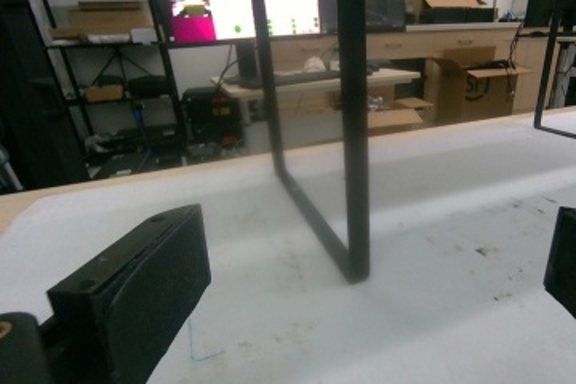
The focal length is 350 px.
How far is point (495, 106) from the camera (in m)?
2.277
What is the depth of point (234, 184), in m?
0.336
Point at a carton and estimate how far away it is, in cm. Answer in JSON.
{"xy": [477, 92], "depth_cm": 223.6}
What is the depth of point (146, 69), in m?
2.604
